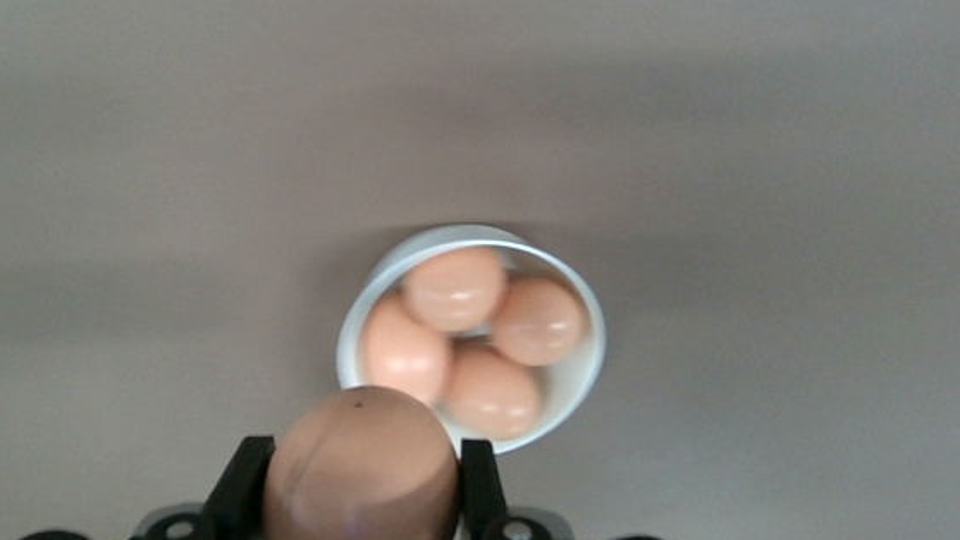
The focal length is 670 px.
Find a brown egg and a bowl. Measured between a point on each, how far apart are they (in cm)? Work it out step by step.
Brown egg: at (406, 355), depth ≈ 29.8 cm
Bowl: at (568, 380), depth ≈ 31.6 cm
Gap across the image ≈ 7.8 cm
Depth gap = 31.6 − 29.8 = 1.8 cm
Straight-line distance = √(gap across the image² + depth gap²) = √(7.8² + 1.8²) = 8.0 cm
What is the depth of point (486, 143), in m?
0.305
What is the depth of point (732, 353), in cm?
36.5
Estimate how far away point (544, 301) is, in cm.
29.7
